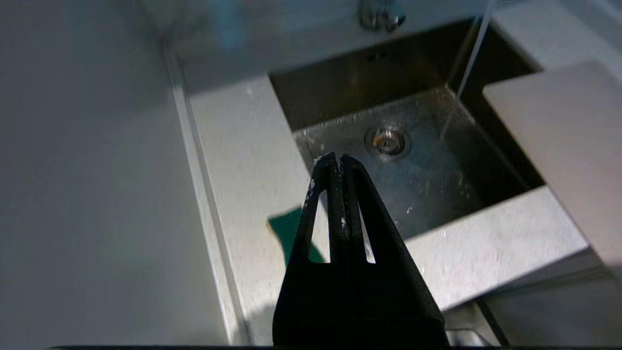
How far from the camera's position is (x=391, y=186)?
2.038 feet

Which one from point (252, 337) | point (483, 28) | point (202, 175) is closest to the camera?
point (252, 337)

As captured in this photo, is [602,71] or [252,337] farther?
[602,71]

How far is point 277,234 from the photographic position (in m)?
0.415

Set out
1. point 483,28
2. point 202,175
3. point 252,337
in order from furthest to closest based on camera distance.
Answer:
point 483,28 → point 202,175 → point 252,337

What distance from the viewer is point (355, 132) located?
25.79 inches

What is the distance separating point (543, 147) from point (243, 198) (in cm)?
42.1

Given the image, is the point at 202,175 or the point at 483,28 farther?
the point at 483,28

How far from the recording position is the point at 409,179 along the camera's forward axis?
633 millimetres

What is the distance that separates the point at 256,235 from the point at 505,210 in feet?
1.078

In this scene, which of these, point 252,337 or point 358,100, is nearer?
point 252,337

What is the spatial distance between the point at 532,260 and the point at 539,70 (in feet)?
1.093

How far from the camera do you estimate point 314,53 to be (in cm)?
56.6

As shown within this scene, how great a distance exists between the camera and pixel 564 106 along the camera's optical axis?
0.468 meters

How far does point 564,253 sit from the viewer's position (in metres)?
0.380

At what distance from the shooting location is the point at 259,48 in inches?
22.93

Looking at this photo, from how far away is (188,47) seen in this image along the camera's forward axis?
1.898 ft

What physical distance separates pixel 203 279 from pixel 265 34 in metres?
0.466

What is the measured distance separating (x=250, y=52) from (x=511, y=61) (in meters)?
0.474

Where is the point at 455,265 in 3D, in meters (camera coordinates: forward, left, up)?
(0.381, -0.173, -0.103)

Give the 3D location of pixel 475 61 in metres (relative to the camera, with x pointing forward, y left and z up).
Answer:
(0.637, -0.330, 0.239)

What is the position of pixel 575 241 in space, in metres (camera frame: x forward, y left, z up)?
(0.384, -0.321, -0.076)

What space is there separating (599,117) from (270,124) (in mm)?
488
